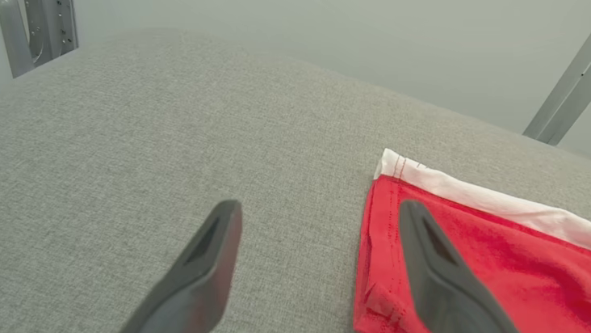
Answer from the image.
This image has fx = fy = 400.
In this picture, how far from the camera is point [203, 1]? Depth: 78 cm.
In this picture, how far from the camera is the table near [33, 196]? Depth: 23 cm.
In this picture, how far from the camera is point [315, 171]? Depth: 30 cm.
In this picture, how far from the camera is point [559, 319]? Depth: 23 cm.
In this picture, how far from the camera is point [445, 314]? Depth: 8 cm.
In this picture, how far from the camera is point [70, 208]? Depth: 23 cm.
